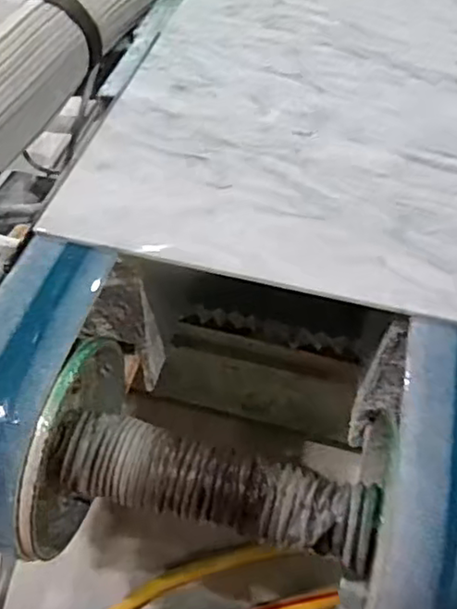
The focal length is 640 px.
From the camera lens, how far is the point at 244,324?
1.208m

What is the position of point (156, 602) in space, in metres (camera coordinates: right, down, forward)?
(-0.138, 0.553, 1.219)

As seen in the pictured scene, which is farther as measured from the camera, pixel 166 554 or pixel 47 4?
pixel 166 554

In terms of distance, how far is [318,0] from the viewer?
1.170 meters

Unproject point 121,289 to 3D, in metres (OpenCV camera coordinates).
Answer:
(-0.147, -0.022, 0.862)

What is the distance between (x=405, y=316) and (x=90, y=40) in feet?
2.800

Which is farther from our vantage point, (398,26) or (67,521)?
(398,26)

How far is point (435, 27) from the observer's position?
111.9cm

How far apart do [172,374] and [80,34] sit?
693 mm

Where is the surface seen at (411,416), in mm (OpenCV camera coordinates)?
(178, 109, 663)

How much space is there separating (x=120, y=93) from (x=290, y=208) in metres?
0.358

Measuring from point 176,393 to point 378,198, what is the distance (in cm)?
67.0

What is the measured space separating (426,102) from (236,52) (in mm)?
306

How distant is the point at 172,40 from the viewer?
1.060m

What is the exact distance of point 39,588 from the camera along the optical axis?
3.957 ft

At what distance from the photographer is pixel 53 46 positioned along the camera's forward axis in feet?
3.815

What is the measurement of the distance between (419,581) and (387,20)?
91.8 cm

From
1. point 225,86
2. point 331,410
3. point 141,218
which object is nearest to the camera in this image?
point 141,218

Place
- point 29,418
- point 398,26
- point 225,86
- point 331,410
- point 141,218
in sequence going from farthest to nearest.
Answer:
point 331,410
point 398,26
point 225,86
point 141,218
point 29,418

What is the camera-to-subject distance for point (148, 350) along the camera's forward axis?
38.28 inches

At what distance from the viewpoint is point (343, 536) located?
704mm

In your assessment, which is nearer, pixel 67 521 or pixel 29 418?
pixel 29 418

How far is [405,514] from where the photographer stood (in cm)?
61.5
